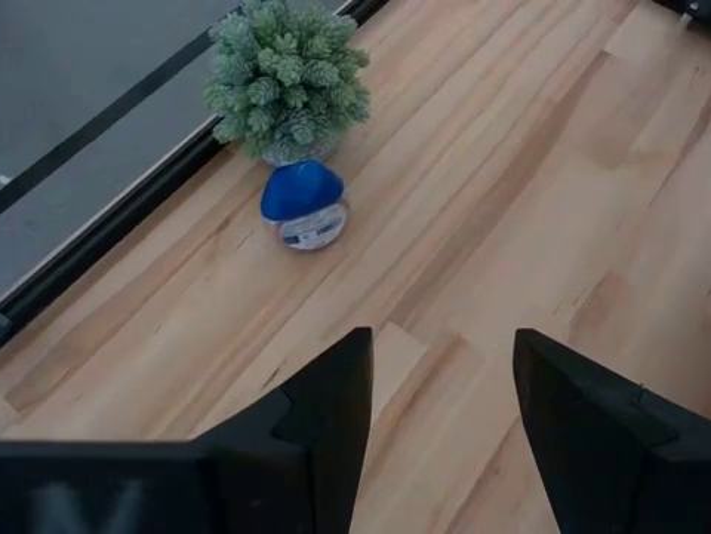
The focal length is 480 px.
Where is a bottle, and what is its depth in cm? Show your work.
Location: (305, 212)
Opposite edges: (263, 214), (343, 198)
Apparent size = √((343 - 263)² + (214 - 198)²) = 82 px
Real size ≈ 6.6 cm
Depth = focal length × real size / apparent size = 480 × 6.6 / 82 = 38.6 cm
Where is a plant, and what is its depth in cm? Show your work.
Location: (286, 91)
Opposite edges: (211, 79), (357, 79)
Apparent size = 357 - 211 = 146 px
Real size ≈ 12.4 cm
Depth = focal length × real size / apparent size = 480 × 12.4 / 146 = 40.8 cm
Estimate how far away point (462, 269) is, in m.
0.45
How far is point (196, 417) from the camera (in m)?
0.39
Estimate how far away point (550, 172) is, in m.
0.50
